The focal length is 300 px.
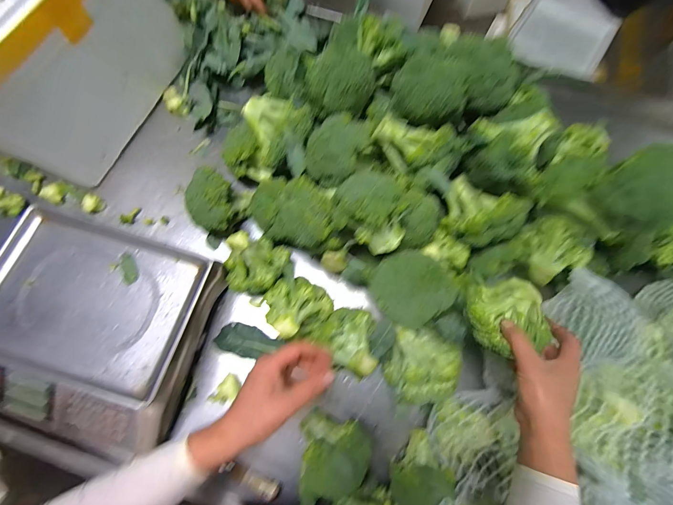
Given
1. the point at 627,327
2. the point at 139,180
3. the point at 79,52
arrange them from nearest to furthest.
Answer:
the point at 627,327, the point at 79,52, the point at 139,180

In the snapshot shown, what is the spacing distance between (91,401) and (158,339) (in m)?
0.15

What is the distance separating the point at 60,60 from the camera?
19.77 inches

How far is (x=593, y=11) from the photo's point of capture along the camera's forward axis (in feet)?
4.94

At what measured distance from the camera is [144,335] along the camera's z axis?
486mm

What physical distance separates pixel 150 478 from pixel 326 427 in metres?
0.28

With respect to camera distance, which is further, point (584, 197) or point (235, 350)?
point (235, 350)

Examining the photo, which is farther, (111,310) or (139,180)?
(139,180)

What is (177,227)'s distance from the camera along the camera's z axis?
2.128 ft

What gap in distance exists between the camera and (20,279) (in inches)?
19.34

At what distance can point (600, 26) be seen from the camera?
58.31 inches

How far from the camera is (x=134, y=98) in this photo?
651 mm

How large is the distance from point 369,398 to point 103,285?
1.638 ft

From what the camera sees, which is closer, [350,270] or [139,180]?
[350,270]

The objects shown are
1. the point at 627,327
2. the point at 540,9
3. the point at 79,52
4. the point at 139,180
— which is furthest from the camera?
the point at 540,9

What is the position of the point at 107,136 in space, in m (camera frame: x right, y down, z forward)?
(-0.482, -0.244, 0.634)

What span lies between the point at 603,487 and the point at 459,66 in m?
0.63

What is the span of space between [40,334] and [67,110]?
1.293ft

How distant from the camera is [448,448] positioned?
48.4 cm

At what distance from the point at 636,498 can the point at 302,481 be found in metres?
0.45

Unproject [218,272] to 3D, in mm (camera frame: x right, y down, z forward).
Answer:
(-215, 36, 548)

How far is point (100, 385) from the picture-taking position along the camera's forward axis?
45.8 cm

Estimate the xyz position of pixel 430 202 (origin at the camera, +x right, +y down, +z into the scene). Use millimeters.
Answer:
(156, -83, 500)
